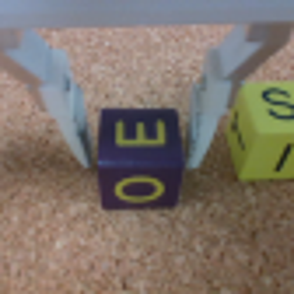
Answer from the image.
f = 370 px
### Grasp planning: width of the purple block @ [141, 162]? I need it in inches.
1.3in

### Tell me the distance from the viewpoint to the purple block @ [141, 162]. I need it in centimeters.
14.8cm

